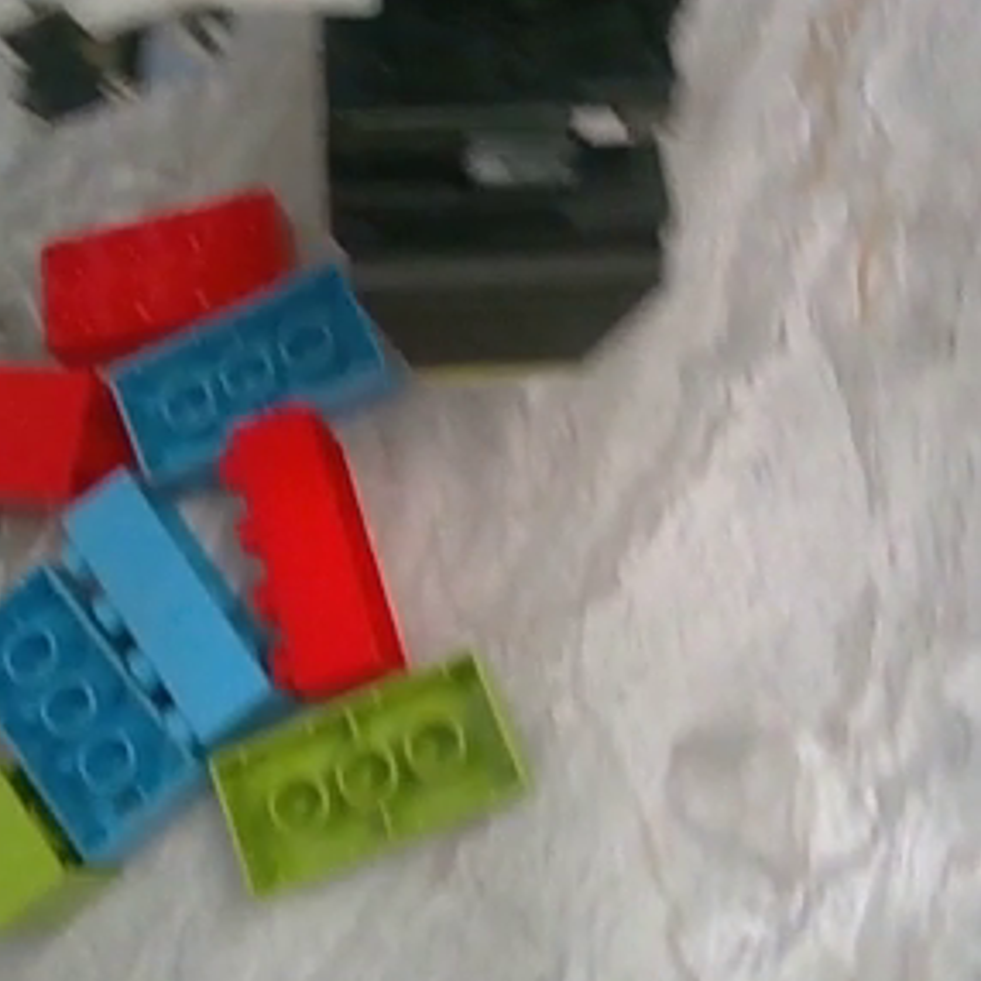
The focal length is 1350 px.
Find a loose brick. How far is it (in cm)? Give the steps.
Position in the image: (149, 560)
Opposite edges: (88, 499), (246, 727)
Size in pixels = √((246 - 88)² + (727 - 499)²) = 277 px
True size ≈ 6.5 cm
Distance = focal length · true size / size in pixels = 1350 · 6.5 / 277 = 31.7 cm
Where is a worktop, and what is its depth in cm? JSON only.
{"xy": [818, 698], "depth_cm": 29.6}
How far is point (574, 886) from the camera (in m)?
0.292
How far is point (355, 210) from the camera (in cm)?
23.9
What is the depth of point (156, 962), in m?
0.303
